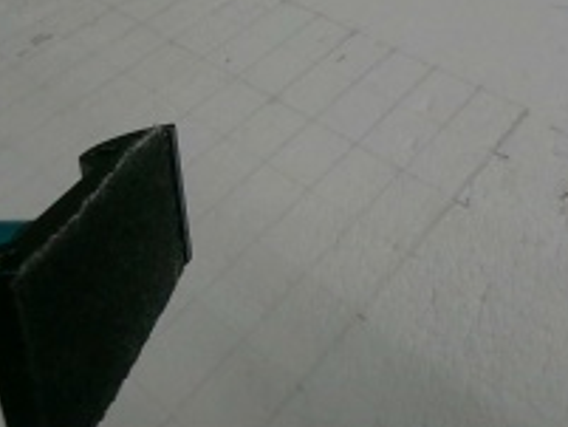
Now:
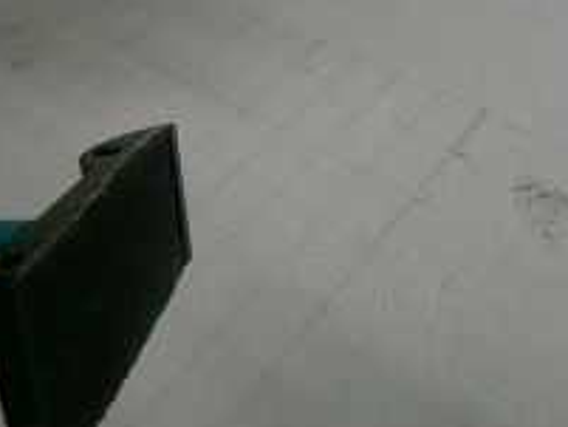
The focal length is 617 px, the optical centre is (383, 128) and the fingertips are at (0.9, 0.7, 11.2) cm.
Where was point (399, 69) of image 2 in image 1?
[437, 61]
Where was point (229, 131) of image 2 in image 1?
[258, 120]
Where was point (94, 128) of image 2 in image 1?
[117, 110]
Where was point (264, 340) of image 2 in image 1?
[296, 346]
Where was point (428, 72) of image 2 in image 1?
[467, 66]
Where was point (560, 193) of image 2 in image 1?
out of view
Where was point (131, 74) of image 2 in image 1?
[155, 54]
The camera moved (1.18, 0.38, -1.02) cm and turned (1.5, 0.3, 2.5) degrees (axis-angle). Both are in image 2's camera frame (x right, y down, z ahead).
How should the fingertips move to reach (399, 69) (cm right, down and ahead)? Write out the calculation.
In image 1: (437, 61)
Lens distortion: small
With the camera's turn undone = (437, 61) rotated by (-1.5, -0.3, -2.5) degrees = (431, 75)
Disparity in x = 431 - 399 = 32 px
Pixels from centre = 431 - 383 = 48 px
Depth = (focal length * move right - pixels from centre * move ahead) / disparity = (617 * 1.18 - 48 * (-1.02)) / 32 = (728.06 - (-48.96)) / 32 = 777.02 / 32 = 24.3 cm
Right of the camera = (x - centre x) * depth / focal length = (399 - 383) * 24.3 / 617 = 0.6 cm
Down from the camera = (y - centre y) * depth / focal length = (69 - 128) * 24.3 / 617 = -2.3 cm
Offset = (right, down, depth) - fingertips = (0.6, -2.3, 24.3) - (0.9, 0.7, 11.2) = (-0.3, -3.0, 13.1) cm
Between the fingers? no
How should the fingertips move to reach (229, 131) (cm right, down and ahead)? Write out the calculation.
In image 1: (258, 120)
Lens distortion: small
With the camera's turn undone = (258, 120) rotated by (-1.5, -0.3, -2.5) degrees = (255, 142)
Disparity in x = 255 - 229 = 26 px
Pixels from centre = 255 - 383 = -128 px
Depth = (focal length * move right - pixels from centre * move ahead) / disparity = (617 * 1.18 - (-128) * (-1.02)) / 26 = (728.06 - 130.56) / 26 = 597.5 / 26 = 23.0 cm
Right of the camera = (x - centre x) * depth / focal length = (229 - 383) * 23.0 / 617 = -5.7 cm
Down from the camera = (y - centre y) * depth / focal length = (131 - 128) * 23.0 / 617 = 0.1 cm
Offset = (right, down, depth) - fingertips = (-5.7, 0.1, 23.0) - (0.9, 0.7, 11.2) = (-6.6, -0.6, 11.8) cm
Between the fingers? no
